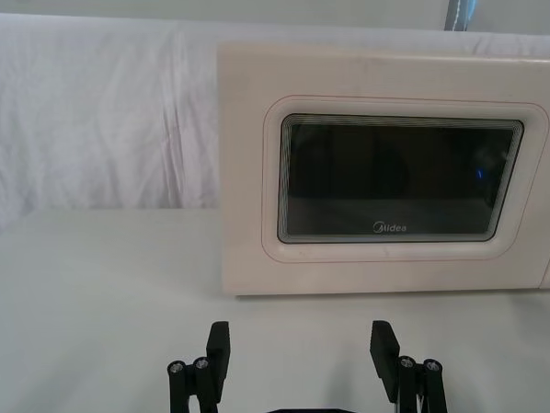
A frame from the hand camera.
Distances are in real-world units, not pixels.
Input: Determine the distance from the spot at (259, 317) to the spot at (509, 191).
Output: Estimated: 28.2 cm.
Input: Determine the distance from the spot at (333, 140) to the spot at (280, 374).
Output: Estimated: 20.7 cm.
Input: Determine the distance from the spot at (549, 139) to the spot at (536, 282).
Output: Estimated: 16.9 cm.
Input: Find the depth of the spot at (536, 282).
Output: Around 40.4 cm.
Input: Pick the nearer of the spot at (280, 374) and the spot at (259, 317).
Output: Should be the spot at (280, 374).
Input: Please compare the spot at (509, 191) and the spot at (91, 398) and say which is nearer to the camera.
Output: The spot at (91, 398), it seems.
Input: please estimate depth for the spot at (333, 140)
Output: The spot at (333, 140) sits about 32.3 cm away.
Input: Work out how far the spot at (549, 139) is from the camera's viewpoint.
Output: Somewhere near 33.6 cm.
